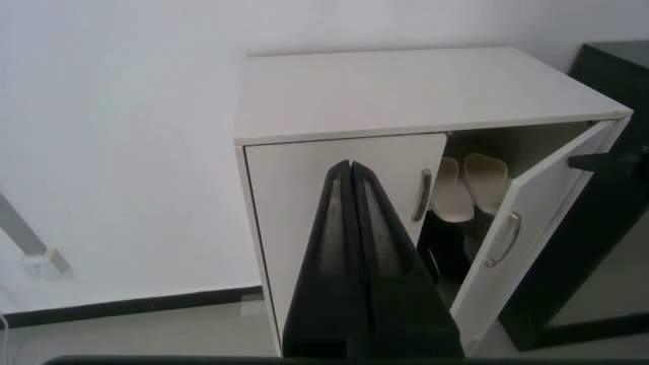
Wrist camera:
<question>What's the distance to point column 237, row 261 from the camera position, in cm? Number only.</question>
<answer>90.1</answer>
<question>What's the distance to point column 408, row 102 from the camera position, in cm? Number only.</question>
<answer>42.0</answer>
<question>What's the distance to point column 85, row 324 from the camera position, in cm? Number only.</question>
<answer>95.5</answer>
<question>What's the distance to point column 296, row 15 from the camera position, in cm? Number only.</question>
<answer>54.8</answer>
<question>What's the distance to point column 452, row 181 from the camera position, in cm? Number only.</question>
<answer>60.0</answer>
